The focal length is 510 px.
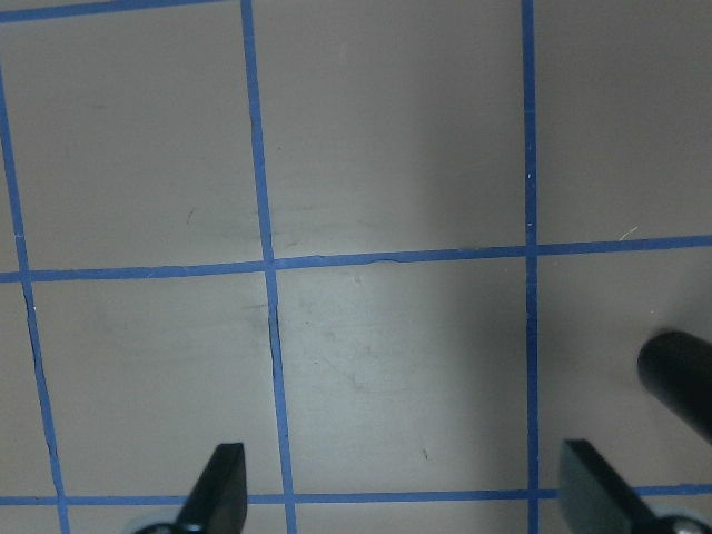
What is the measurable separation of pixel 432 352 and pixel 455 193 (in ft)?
0.49

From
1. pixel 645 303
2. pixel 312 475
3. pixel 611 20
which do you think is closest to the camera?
pixel 611 20

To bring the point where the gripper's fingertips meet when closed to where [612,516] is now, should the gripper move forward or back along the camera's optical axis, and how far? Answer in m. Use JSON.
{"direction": "back", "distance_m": 0.046}

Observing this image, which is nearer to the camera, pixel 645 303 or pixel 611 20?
pixel 611 20

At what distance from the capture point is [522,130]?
1.480 ft

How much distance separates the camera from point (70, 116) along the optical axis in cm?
47.4

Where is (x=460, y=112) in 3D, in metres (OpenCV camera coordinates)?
(0.087, -0.135, 0.452)

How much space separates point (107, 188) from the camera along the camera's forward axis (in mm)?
482

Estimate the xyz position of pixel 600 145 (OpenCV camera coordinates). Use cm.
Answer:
(20.9, -10.5, 44.8)

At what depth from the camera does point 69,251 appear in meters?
0.49

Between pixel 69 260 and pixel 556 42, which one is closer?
pixel 556 42

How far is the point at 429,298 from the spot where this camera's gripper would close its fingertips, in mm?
323

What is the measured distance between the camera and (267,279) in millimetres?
486

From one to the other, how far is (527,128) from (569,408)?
0.26 meters

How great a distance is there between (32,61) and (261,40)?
214 millimetres

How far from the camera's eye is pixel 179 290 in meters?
0.49

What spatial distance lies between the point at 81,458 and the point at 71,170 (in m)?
0.29

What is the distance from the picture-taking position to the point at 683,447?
0.48m

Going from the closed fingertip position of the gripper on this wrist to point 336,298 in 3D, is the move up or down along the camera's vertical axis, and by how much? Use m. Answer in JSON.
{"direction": "up", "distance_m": 0.028}

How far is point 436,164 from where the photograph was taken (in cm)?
46.0

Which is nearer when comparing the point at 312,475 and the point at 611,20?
the point at 611,20

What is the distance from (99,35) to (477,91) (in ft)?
1.12

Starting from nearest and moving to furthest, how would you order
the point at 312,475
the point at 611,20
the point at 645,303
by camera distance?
the point at 611,20
the point at 645,303
the point at 312,475

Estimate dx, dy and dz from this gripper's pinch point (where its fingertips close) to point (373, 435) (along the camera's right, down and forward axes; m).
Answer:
(0.000, 0.107, 0.342)

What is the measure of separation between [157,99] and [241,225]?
5.35 inches

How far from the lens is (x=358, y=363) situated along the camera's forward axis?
492 mm

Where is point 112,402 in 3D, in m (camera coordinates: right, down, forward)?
(-0.248, 0.136, 0.514)
